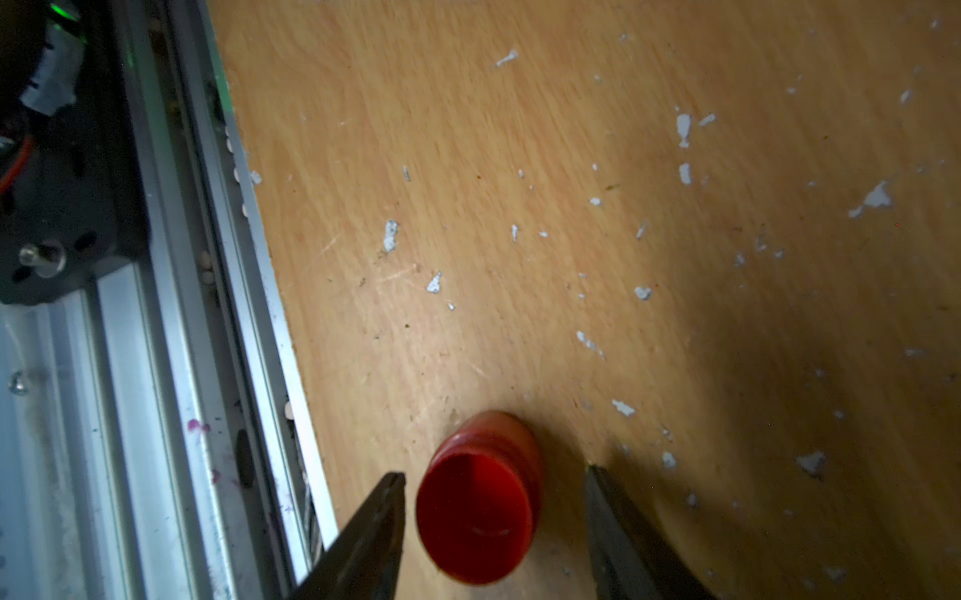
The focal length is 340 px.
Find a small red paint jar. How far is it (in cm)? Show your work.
Position in the image: (498, 451)
Edge pixels: (422, 480), (539, 513)
Size in the image = √((539 − 422)² + (513 − 480)²) = 122 px
Actual size ≈ 3.1 cm
Distance = focal length × actual size / size in the image = 340 × 3.1 / 122 = 8.6 cm
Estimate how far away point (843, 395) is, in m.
0.099
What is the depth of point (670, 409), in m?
0.106
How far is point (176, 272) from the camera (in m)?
0.147
